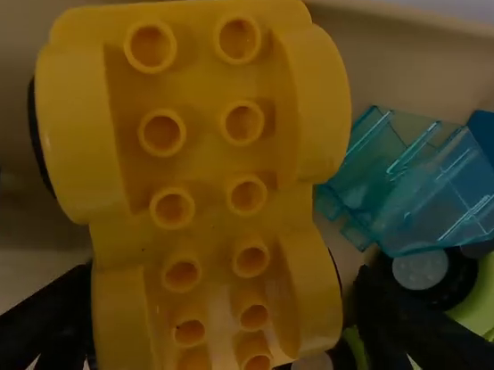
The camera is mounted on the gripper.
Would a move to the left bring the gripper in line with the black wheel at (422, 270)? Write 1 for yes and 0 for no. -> 0
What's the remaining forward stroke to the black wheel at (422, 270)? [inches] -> The black wheel at (422, 270) is 0.2 in ahead.
